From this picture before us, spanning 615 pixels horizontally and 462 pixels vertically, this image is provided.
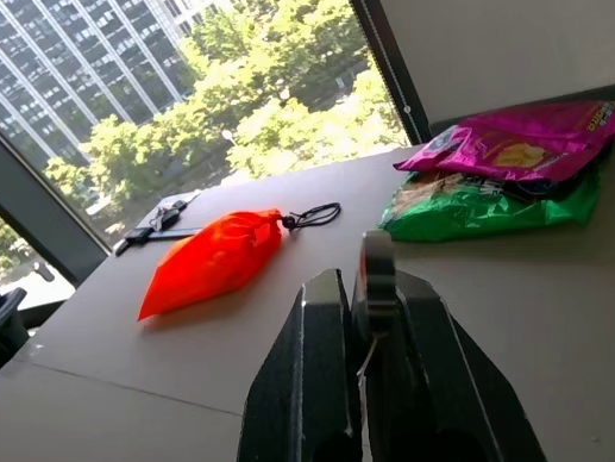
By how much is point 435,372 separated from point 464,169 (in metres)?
0.402

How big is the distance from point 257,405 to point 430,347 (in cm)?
2.6

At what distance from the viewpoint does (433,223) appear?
42.7cm

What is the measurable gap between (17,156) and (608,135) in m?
1.448

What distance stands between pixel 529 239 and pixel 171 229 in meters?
0.585

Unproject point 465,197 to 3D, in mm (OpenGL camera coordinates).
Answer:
(140, 29, -418)

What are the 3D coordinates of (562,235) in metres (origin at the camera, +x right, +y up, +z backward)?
(0.202, -0.004, -0.372)

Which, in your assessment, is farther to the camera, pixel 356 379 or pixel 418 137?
pixel 418 137

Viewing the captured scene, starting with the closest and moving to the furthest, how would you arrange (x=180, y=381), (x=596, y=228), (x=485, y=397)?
(x=485, y=397) < (x=596, y=228) < (x=180, y=381)

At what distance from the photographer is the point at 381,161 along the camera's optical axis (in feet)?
1.985

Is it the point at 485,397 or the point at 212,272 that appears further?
the point at 212,272

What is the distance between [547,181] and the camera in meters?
0.390

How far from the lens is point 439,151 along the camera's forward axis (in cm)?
47.7

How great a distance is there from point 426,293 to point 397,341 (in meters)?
0.012

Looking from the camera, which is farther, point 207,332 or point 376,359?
point 207,332

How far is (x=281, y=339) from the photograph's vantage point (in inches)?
2.89

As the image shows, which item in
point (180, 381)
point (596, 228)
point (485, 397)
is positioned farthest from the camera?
point (180, 381)

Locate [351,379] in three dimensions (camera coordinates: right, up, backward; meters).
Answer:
(0.006, -0.021, -0.064)

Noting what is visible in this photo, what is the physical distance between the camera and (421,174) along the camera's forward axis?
503 mm

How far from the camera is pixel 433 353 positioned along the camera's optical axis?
6.7 centimetres

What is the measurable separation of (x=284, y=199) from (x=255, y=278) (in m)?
0.153

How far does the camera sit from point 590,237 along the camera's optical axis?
14.07 inches

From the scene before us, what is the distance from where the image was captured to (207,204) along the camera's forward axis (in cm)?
80.9
